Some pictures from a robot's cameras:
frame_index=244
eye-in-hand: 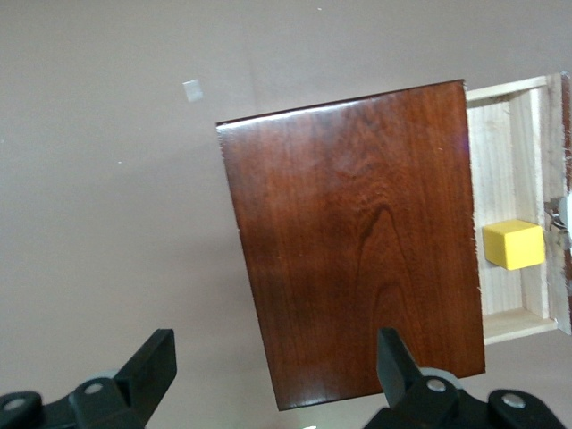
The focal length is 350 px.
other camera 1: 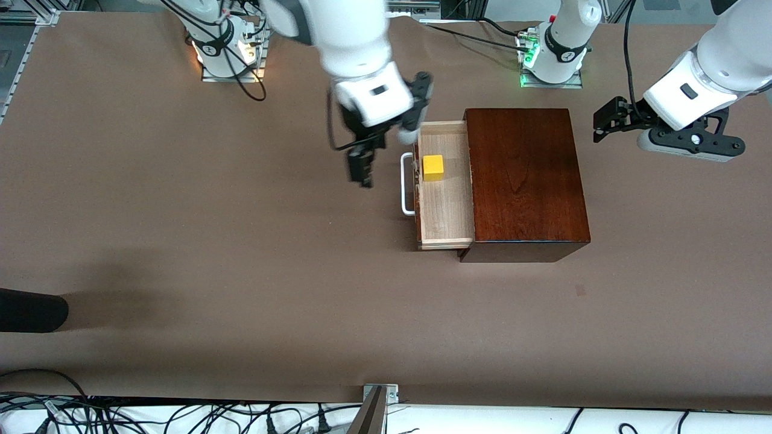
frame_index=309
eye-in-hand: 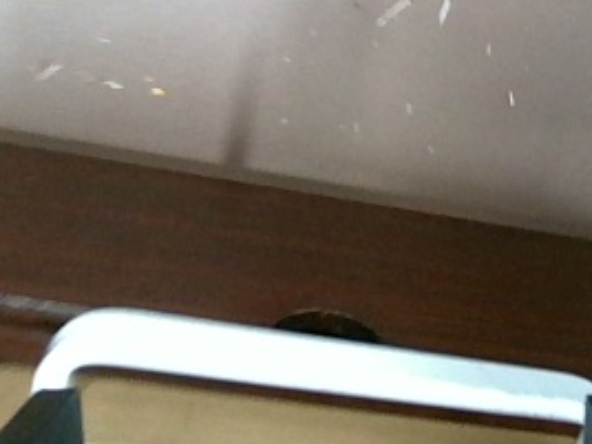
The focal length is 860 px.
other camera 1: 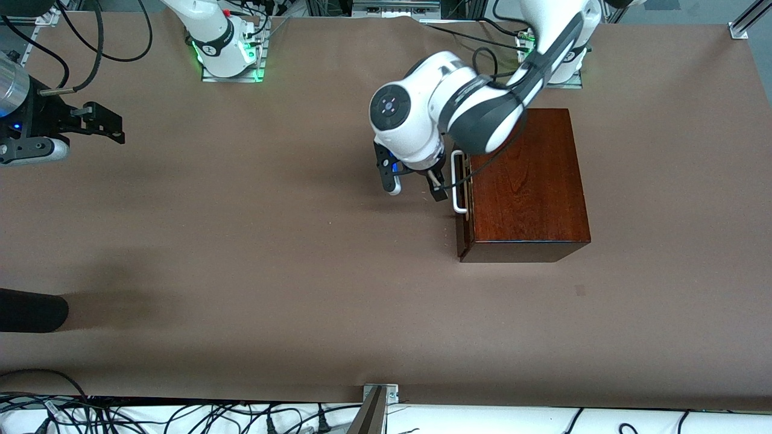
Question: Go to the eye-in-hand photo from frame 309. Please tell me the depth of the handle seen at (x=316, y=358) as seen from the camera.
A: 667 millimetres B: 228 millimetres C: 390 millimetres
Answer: B: 228 millimetres

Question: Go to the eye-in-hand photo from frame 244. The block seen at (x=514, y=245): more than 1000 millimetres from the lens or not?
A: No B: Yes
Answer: A: No

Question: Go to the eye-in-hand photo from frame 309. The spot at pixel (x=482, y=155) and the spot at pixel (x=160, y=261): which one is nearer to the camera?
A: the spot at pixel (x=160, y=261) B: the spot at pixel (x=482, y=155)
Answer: A: the spot at pixel (x=160, y=261)

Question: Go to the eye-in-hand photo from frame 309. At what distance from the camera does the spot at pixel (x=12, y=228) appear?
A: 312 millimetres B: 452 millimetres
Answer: A: 312 millimetres

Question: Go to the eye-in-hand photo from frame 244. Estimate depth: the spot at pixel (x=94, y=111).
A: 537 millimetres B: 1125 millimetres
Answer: A: 537 millimetres

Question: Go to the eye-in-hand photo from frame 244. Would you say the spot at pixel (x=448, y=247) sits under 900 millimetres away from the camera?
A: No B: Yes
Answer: B: Yes

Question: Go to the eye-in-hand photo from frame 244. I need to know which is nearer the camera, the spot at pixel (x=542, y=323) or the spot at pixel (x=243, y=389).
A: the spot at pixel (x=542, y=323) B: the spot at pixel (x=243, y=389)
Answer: A: the spot at pixel (x=542, y=323)

